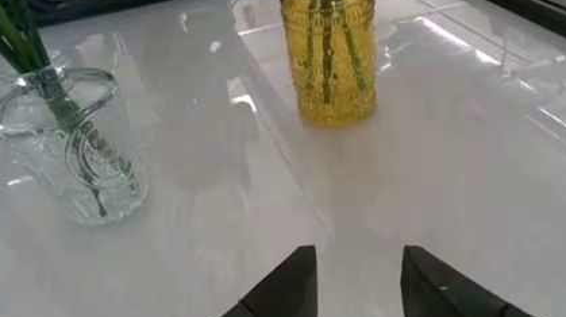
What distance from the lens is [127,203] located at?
290 mm

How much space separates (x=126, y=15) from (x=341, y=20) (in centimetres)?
41.8

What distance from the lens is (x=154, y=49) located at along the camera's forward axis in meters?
0.507

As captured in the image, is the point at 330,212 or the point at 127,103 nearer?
the point at 330,212

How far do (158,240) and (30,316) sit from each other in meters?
0.075

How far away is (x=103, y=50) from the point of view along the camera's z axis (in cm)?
52.3

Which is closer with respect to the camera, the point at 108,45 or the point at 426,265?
the point at 426,265

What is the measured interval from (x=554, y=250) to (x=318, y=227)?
12.9cm

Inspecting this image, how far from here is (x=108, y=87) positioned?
273 millimetres

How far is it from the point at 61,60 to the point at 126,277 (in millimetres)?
359

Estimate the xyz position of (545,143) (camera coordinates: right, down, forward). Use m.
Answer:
(0.178, -0.010, 0.283)

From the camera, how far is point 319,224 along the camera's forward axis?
0.256m

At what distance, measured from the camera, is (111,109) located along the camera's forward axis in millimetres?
271

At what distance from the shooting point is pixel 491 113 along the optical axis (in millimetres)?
320

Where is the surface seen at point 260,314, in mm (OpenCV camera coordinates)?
(-4, 25, 67)

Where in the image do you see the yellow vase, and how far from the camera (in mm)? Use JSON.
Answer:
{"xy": [327, 42], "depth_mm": 298}

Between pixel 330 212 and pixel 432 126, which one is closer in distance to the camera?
pixel 330 212

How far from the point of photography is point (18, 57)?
0.251 meters

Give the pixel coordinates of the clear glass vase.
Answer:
(72,143)
